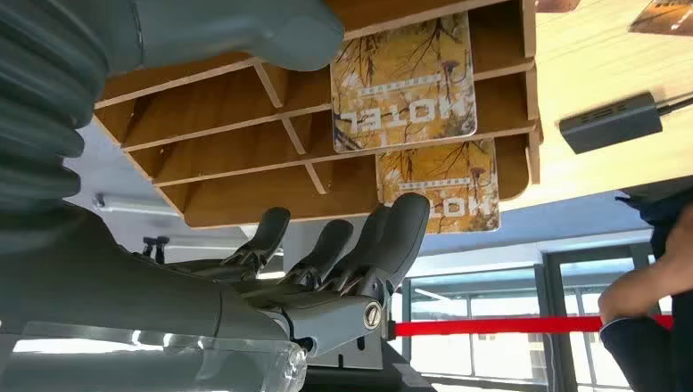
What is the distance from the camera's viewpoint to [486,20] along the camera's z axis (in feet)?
0.474

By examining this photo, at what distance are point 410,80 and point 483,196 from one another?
5.7cm

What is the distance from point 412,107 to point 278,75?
60mm

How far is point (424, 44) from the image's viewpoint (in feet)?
0.456

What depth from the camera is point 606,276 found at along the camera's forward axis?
2.648m

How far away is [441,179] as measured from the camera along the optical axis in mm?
165

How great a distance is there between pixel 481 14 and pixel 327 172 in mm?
95

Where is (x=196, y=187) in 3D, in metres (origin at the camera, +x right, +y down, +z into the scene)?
(-0.092, -0.005, 0.233)

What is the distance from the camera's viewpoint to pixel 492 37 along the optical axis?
13.9 centimetres

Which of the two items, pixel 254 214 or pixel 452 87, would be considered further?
pixel 254 214

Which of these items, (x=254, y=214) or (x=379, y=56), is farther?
(x=254, y=214)

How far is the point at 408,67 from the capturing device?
0.459 feet

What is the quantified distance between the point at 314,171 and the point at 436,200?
0.190 ft

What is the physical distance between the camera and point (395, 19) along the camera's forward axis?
0.125 m

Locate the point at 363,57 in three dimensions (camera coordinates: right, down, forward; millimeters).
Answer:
(6, -53, 147)

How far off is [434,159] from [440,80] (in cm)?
4.0

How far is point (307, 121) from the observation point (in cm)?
17.9

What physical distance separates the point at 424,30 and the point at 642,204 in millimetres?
736

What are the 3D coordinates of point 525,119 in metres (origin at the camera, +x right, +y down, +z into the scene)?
(0.066, -0.028, 0.142)

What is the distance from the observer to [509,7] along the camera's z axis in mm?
144
